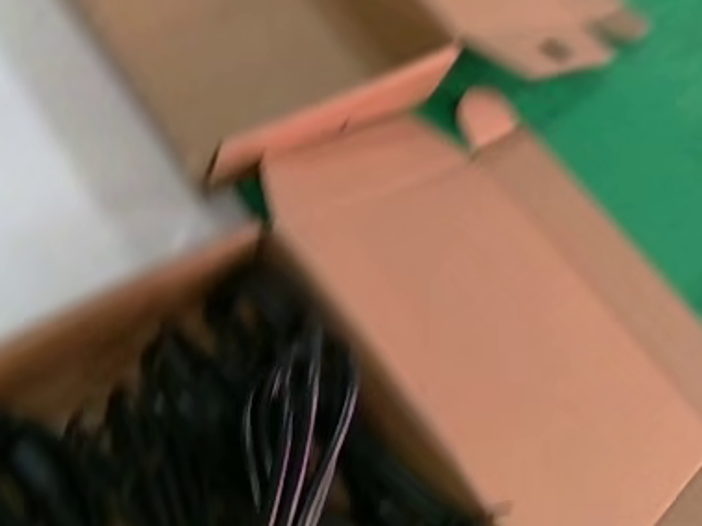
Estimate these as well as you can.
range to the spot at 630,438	39.8 centimetres
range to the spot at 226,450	32.4 centimetres
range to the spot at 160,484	31.9 centimetres
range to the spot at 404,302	38.2 centimetres
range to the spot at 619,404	41.5 centimetres
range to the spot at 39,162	41.8 centimetres
